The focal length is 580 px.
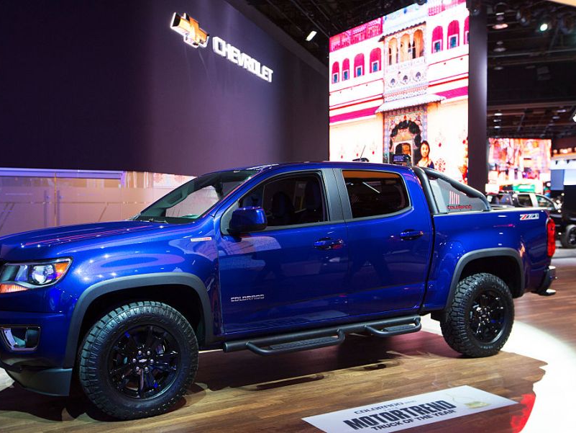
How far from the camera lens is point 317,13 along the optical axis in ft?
57.8

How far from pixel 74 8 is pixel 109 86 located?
1402 mm

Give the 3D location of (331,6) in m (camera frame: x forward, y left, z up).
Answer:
(17.34, -1.28, 6.22)

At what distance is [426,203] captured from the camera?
15.8ft

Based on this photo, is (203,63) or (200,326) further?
(203,63)

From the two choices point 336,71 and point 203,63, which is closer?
point 203,63

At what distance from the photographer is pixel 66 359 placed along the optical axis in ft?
10.9

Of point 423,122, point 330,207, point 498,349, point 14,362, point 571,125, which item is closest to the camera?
point 14,362

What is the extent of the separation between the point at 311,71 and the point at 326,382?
16628mm

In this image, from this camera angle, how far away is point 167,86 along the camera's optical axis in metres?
11.6

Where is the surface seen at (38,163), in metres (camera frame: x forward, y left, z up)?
(9.71, 4.17, 0.89)

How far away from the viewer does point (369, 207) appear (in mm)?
4535

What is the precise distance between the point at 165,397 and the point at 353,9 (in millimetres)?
15746

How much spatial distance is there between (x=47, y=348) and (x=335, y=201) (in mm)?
2201

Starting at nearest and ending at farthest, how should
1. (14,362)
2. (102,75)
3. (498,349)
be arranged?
(14,362), (498,349), (102,75)

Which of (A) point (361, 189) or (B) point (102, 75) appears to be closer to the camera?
(A) point (361, 189)

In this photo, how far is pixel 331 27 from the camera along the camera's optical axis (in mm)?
18877

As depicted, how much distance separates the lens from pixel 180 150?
476 inches

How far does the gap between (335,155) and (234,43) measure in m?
3.87

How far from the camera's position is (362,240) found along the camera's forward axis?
14.3 ft

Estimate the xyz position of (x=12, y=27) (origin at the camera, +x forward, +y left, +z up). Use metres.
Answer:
(9.39, 4.46, 3.06)

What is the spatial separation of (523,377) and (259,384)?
2.02m

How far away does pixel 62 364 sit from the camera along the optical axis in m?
3.32
